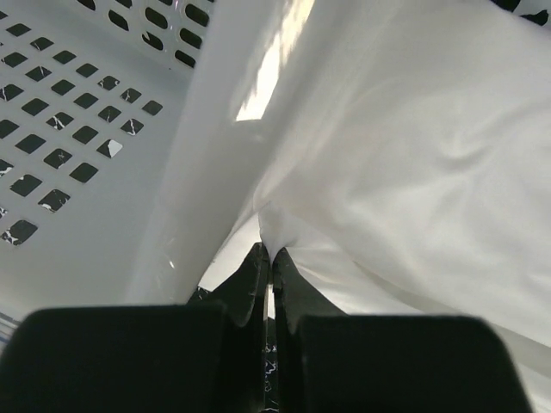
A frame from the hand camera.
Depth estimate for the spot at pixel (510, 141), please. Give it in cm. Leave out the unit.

13.1

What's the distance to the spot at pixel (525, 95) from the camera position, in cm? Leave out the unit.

11.9

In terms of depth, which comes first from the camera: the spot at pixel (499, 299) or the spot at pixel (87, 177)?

spot at pixel (87, 177)

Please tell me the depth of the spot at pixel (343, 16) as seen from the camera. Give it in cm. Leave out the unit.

11.4

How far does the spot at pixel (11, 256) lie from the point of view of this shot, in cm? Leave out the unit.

9.5

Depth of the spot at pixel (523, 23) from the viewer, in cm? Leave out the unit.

10.9

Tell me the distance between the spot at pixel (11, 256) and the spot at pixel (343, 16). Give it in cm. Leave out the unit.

12.9

